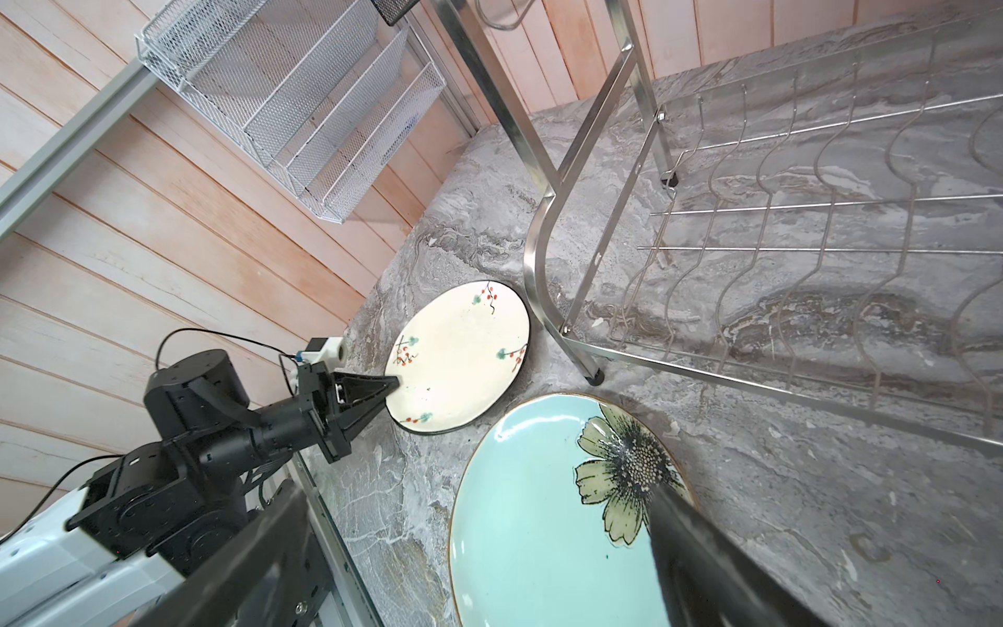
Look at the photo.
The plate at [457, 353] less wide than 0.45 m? yes
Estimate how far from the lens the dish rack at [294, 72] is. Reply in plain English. Along the camera's viewing axis, the dish rack at [294, 72] is 54.5 cm out.
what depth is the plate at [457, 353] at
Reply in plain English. The z-distance from the camera to the plate at [457, 353] is 44.7 cm.
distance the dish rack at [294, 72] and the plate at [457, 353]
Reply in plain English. The distance from the dish rack at [294, 72] to the plate at [457, 353] is 48.3 cm.
